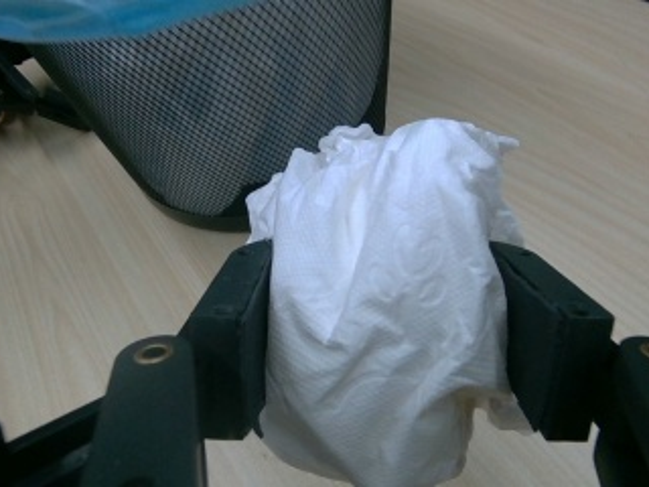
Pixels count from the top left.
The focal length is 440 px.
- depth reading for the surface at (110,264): 28.2 centimetres
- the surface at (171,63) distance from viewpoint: 19.6 centimetres
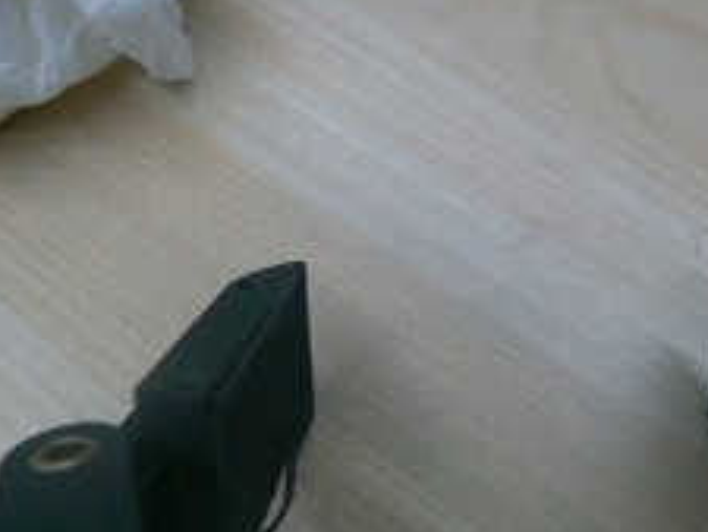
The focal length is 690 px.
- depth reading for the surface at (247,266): 12.2 centimetres
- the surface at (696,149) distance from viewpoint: 12.2 centimetres
